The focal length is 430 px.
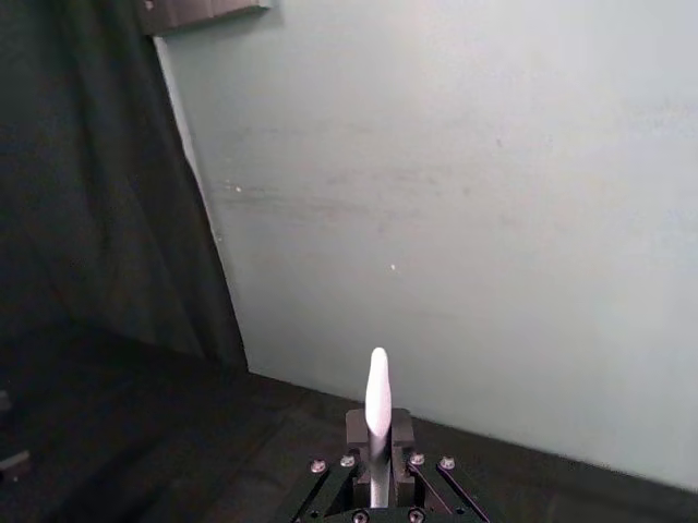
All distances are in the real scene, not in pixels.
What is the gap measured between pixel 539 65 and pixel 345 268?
0.462 meters

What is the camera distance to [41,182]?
75.6 cm

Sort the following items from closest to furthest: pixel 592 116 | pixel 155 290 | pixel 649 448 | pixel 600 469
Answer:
pixel 600 469, pixel 592 116, pixel 649 448, pixel 155 290

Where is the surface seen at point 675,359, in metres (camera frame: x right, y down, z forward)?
(0.480, 0.142, 0.624)

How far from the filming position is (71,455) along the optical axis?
1.603 ft

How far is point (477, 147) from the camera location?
630 millimetres

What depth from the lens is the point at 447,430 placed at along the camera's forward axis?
45.1cm

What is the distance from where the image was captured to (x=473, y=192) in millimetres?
659

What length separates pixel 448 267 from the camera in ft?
2.393

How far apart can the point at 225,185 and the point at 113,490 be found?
1.975 feet

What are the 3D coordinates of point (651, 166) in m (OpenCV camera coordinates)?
(0.387, -0.123, 0.542)

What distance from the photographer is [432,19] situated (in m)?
0.588

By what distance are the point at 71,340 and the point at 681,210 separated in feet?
3.149

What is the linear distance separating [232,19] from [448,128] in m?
0.416

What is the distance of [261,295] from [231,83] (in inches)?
17.64

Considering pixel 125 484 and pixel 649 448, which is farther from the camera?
pixel 649 448

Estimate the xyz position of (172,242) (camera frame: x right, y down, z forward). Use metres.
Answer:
(-0.372, -0.043, 0.907)

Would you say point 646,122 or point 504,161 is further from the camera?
point 504,161

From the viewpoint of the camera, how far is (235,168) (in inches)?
33.82

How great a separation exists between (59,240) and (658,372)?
41.07 inches

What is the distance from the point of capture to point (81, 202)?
805 mm

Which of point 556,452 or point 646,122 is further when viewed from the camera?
point 556,452

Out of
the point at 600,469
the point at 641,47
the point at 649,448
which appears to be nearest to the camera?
the point at 600,469
